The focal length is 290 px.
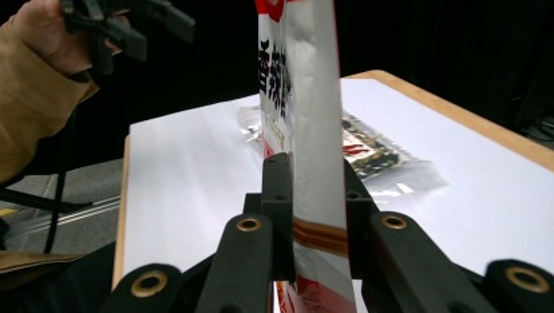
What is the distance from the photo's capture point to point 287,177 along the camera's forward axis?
0.305 ft

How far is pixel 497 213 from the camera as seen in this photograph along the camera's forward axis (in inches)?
12.28

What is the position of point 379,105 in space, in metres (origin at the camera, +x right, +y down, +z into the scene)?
(0.186, -0.094, 0.528)

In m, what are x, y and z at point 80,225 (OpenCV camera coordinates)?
(-0.861, 0.303, 1.271)

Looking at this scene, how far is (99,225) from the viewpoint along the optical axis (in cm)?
126.3

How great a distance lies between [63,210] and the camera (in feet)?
4.344

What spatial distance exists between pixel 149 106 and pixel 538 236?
1210 mm

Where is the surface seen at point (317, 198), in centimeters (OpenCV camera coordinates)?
(0.9, 0.9, 6.3)

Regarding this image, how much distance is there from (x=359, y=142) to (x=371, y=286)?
1.184 feet

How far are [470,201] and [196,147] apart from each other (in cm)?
38.6

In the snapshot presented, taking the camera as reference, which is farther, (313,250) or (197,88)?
(197,88)

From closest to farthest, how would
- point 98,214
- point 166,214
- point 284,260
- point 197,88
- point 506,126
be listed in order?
1. point 284,260
2. point 166,214
3. point 197,88
4. point 98,214
5. point 506,126

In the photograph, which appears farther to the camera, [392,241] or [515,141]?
[515,141]

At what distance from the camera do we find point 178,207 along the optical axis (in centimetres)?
36.7

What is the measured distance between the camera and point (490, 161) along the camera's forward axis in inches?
14.95

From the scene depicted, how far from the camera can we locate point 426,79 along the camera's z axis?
1492mm

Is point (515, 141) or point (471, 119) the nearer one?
point (515, 141)

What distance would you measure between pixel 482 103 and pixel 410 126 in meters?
1.311

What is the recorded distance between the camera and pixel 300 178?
64 millimetres

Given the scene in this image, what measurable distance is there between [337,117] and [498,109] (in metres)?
1.737

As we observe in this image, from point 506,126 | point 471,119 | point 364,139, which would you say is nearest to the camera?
point 364,139

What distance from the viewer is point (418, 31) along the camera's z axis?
1390 millimetres

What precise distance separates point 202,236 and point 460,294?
30.8 cm
